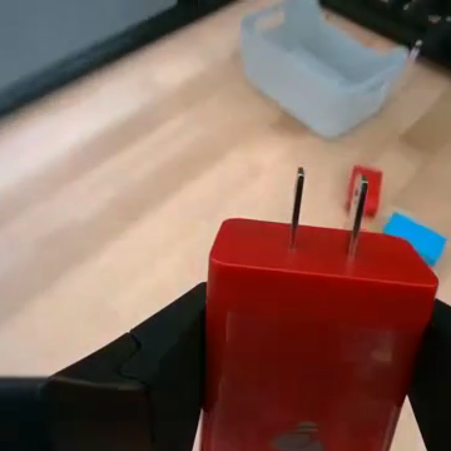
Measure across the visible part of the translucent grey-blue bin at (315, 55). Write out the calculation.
Physical span ≈ 20.6 cm
Edges: (242, 26), (383, 102)
Span in the image = √((383 − 242)² + (102 − 26)²) = 160 px
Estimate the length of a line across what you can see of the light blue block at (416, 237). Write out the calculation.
Physical span ≈ 6.1 cm
Edges: (390, 220), (440, 253)
Span in the image = √((440 − 390)² + (253 − 220)²) = 60 px
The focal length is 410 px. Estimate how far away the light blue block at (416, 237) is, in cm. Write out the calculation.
Depth = focal length × physical span ÷ span in the image = 410 × 6.1 ÷ 60 = 41.7 cm
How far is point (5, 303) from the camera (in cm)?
37.3
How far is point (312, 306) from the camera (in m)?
0.078
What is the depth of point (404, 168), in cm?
50.9
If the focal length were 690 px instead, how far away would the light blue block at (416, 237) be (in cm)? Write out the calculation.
Depth = focal length × physical span ÷ span in the image = 690 × 6.1 ÷ 60 = 70.2 cm
